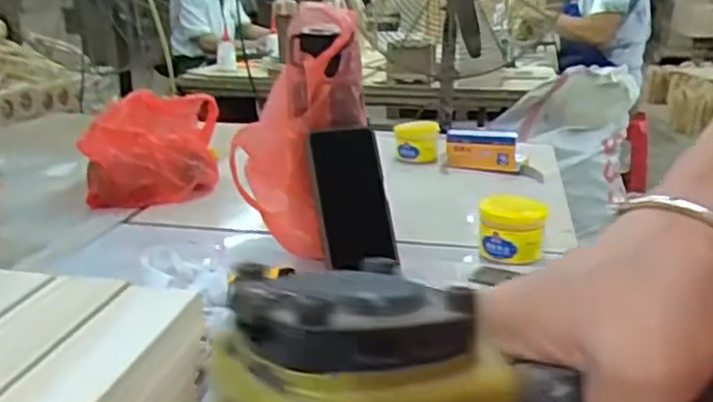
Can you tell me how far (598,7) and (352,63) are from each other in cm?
209.1

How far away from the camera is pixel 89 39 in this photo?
6.586 ft

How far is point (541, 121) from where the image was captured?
2.03 metres

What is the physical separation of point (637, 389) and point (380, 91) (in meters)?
2.12

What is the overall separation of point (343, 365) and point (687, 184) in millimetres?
132

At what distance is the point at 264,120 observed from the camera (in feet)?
2.48

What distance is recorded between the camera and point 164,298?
1.720ft

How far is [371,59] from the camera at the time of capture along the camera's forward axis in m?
2.47

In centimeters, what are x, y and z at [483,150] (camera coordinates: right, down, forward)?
(21.3, -8.5, 119.8)

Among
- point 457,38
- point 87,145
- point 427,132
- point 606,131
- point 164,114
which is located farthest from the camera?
point 606,131

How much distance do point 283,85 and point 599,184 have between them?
1.50 metres

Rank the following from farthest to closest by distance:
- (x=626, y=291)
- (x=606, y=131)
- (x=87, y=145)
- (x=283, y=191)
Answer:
(x=606, y=131) > (x=87, y=145) > (x=283, y=191) > (x=626, y=291)

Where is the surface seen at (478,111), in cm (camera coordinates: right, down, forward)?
(36.2, -26.7, 211.8)

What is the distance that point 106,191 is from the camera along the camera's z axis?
1037 mm

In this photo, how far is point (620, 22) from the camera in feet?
8.55

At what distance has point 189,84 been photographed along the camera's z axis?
2321mm

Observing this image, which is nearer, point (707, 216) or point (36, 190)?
point (707, 216)

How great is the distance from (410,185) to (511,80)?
3.260ft

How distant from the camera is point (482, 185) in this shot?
3.913ft

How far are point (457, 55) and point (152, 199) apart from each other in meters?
0.97

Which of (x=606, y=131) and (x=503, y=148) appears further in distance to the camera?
(x=606, y=131)

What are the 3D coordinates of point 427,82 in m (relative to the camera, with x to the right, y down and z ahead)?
(0.210, -0.351, 2.107)

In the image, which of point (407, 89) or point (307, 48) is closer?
point (307, 48)
